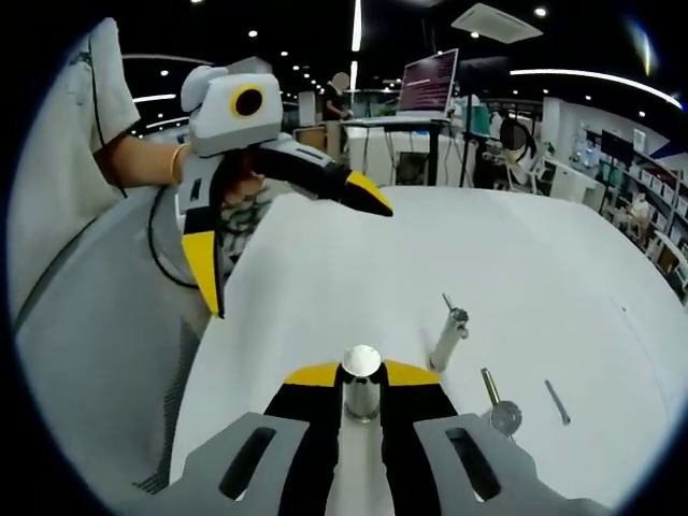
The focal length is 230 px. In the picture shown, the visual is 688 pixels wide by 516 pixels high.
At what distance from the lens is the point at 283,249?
0.311 meters

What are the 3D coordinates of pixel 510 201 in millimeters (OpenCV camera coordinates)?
(398, -157, 476)

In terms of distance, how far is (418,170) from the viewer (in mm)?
2091

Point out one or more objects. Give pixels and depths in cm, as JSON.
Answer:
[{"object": "upright silver metal pin", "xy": [362, 378], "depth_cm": 10.2}]

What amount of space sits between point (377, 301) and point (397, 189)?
360 millimetres

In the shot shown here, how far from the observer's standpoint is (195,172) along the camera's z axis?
5.10 inches

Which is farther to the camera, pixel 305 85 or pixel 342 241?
pixel 305 85

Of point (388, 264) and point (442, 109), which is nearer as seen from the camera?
point (388, 264)

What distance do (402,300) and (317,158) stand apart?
0.516 ft

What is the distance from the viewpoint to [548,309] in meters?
0.194

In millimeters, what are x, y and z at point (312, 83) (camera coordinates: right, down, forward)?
(-1018, -4237, 4098)

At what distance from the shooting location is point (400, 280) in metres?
0.252

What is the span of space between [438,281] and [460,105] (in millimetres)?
2047

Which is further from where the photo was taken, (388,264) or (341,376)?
(388,264)

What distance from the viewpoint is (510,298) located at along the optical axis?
0.710 feet

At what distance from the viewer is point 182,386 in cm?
17.8

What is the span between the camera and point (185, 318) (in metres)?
0.213

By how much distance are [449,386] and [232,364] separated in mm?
180
